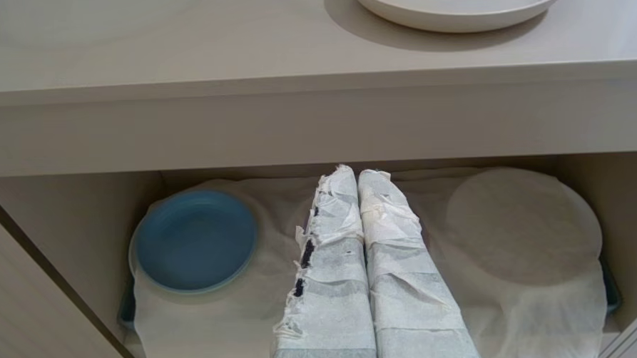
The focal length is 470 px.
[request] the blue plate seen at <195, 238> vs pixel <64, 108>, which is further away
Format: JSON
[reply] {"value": "blue plate seen at <195, 238>"}
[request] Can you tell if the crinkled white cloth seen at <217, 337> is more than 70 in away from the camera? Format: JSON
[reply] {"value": false}
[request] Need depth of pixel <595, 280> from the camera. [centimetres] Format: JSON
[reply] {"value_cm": 70.3}
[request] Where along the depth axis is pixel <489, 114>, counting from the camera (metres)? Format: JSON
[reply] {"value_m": 0.389}
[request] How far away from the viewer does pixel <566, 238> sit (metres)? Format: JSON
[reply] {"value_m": 0.759}
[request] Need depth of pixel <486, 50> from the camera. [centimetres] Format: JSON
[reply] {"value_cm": 37.2}
